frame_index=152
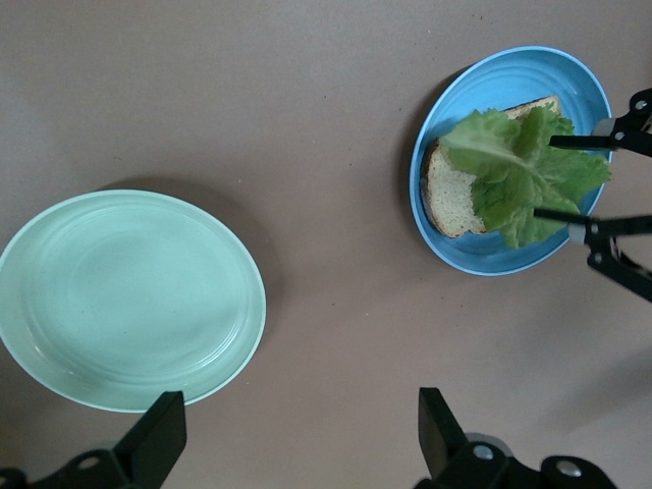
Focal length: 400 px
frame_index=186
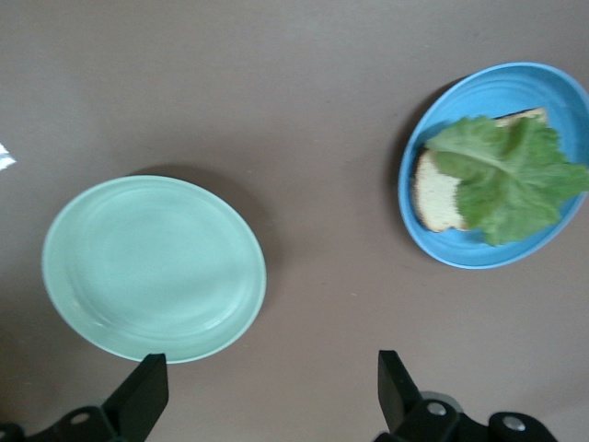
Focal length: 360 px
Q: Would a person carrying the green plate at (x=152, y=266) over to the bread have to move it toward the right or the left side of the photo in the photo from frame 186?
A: right
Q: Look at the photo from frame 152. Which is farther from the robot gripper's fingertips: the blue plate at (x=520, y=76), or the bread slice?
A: blue plate
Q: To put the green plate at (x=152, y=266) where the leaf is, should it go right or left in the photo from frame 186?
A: right
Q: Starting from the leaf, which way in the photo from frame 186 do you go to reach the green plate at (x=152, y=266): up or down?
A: down
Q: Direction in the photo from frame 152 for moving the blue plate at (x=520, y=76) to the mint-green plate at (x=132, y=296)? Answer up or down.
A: down
